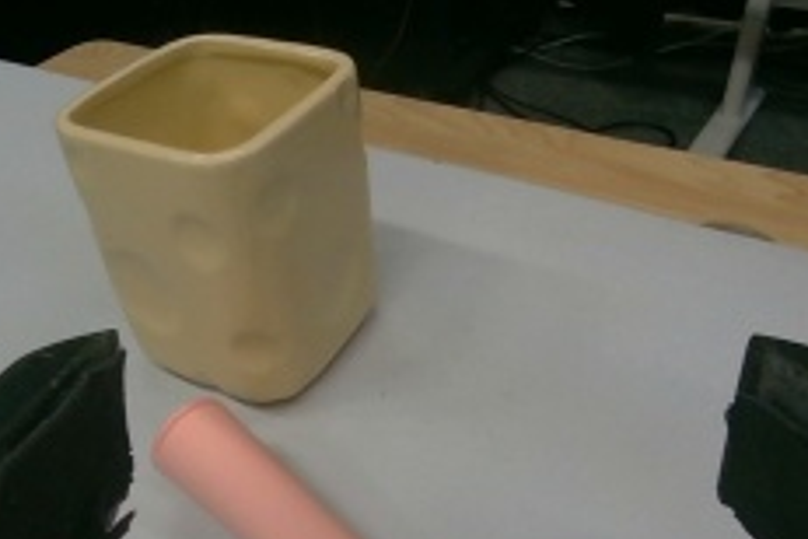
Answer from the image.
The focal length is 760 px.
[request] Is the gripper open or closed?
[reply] The gripper is open, with its two fingers wide apart.
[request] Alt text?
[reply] A yellowish square-sided ceramic cup stands on a pale tabletop near a pink cylindrical object, with dark gripper fingers on either side.
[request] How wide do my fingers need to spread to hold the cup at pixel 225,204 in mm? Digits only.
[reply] 98
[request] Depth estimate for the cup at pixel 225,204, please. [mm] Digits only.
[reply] 226
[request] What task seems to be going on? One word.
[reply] Grasping
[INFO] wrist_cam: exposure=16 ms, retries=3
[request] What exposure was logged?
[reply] 16 ms
